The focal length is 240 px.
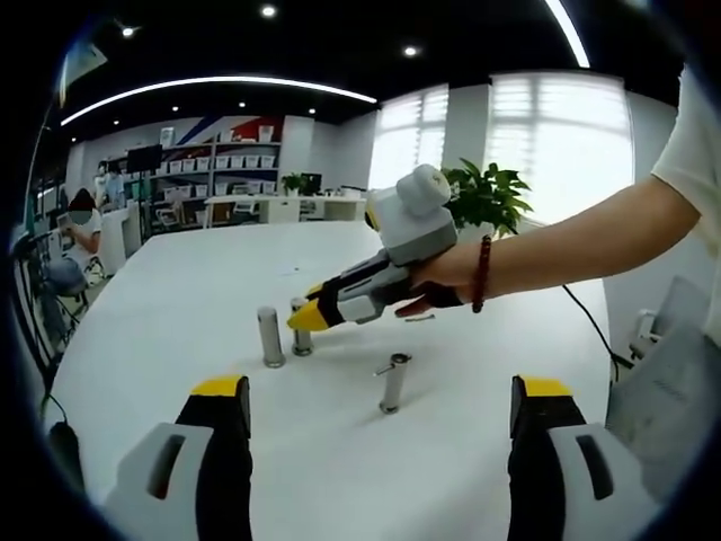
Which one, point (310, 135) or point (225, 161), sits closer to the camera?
point (225, 161)

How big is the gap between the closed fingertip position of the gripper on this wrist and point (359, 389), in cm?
11.3

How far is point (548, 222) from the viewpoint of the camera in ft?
6.16

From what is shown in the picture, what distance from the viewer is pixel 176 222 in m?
3.10

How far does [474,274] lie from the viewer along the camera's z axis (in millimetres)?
182

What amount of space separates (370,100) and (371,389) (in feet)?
15.27

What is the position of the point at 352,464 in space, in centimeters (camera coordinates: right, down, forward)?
(-1.8, 14.2, 13.5)

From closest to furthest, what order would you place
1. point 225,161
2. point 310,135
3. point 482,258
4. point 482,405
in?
point 482,258, point 482,405, point 225,161, point 310,135

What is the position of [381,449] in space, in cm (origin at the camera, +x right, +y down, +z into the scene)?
(0.4, 13.8, 15.2)

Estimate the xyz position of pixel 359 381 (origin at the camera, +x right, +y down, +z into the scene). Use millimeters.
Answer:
(-16, 108, 224)

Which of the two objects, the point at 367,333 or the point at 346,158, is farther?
the point at 346,158

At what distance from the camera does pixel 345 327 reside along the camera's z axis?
0.31 m

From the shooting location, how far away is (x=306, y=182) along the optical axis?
3.29m

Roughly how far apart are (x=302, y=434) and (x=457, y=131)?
3270mm

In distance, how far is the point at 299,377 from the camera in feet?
0.71

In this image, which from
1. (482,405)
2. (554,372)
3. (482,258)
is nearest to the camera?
(482,258)

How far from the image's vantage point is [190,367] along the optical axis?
18.4 cm

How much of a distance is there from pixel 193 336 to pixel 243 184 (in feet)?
16.62

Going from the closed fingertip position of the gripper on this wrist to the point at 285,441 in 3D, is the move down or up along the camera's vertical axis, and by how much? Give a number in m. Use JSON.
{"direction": "down", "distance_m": 0.073}

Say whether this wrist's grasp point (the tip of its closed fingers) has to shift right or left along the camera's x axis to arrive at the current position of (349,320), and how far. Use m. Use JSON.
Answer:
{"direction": "left", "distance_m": 0.027}

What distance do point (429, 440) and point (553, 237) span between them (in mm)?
198

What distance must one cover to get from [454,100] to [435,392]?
3.46 meters

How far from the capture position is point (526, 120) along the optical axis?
5.854ft

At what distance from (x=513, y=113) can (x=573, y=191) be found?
111.2cm

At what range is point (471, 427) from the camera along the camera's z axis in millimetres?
173

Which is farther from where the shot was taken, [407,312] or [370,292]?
[407,312]

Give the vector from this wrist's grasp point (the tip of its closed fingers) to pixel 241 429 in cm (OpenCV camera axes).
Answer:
(-5.3, -0.2, -5.3)
